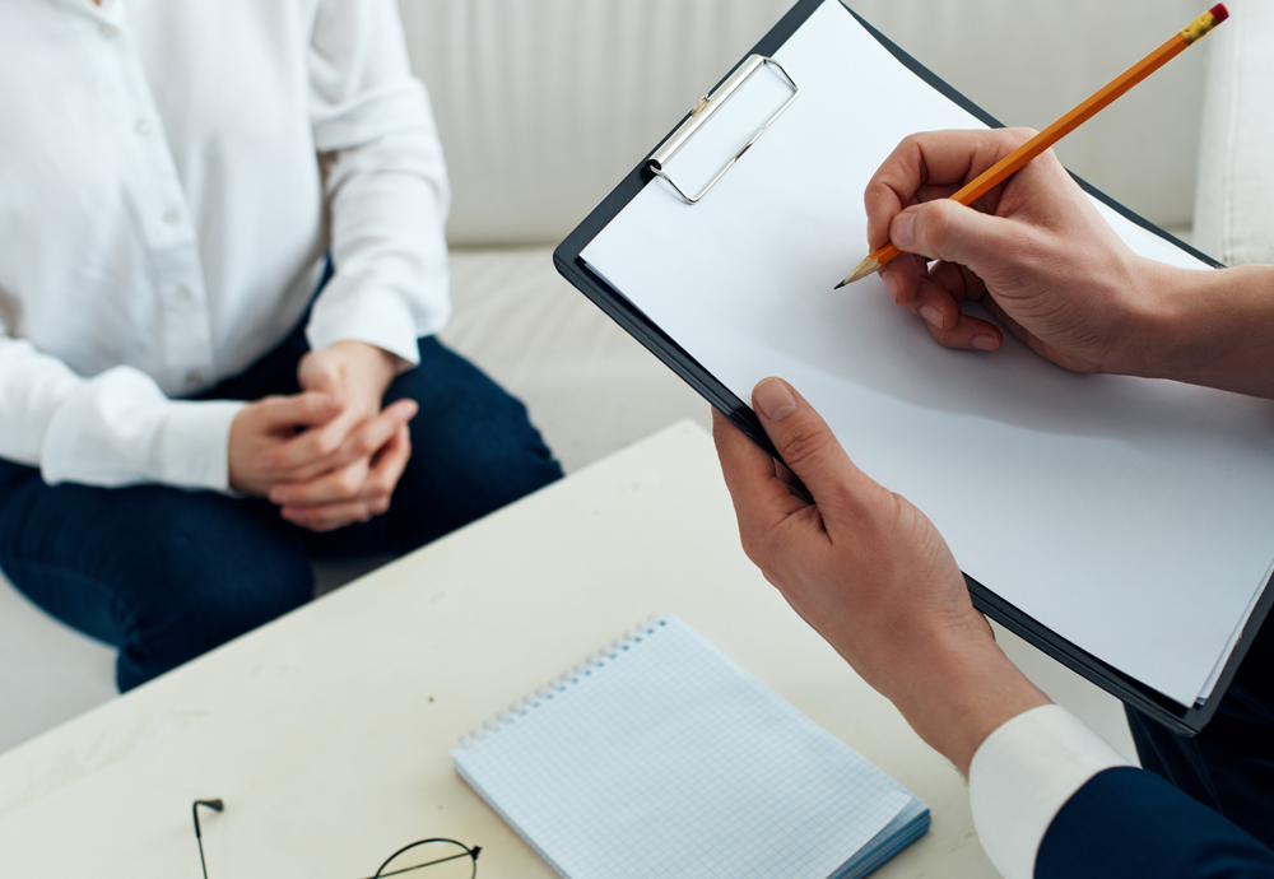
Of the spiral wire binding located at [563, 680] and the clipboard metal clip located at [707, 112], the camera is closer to the clipboard metal clip.
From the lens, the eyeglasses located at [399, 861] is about 62.6 centimeters away.
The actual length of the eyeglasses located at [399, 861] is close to 14.1 centimeters.
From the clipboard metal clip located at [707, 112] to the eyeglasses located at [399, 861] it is 39.3 centimeters.
